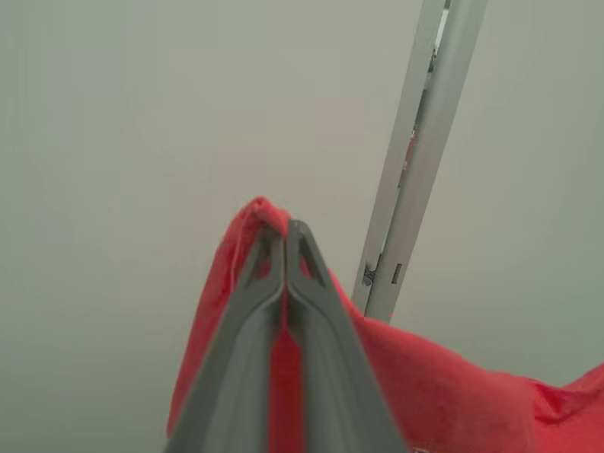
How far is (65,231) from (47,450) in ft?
1.13

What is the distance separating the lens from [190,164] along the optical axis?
0.41 meters

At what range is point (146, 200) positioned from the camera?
0.41m

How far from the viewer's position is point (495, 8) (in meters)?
0.44

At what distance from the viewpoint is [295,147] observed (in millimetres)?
437

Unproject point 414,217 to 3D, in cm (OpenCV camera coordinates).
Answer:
(15.2, -1.3, 52.3)

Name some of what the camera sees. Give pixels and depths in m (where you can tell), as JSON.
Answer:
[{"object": "pale metal post", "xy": [426, 126], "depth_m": 0.477}, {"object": "garment", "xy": [464, 409]}]

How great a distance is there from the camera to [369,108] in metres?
0.45

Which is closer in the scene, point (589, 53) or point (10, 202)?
point (10, 202)

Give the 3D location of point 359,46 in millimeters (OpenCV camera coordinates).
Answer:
(63, -200, 413)

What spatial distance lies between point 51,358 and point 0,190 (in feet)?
0.74

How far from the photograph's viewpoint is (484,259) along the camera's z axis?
1.904 feet

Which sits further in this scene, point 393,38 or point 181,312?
point 181,312

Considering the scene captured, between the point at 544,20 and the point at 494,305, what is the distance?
409 mm

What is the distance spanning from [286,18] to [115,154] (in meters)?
0.23

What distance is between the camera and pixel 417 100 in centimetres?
46.0

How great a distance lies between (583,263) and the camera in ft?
2.09

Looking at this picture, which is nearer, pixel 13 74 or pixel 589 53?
pixel 13 74
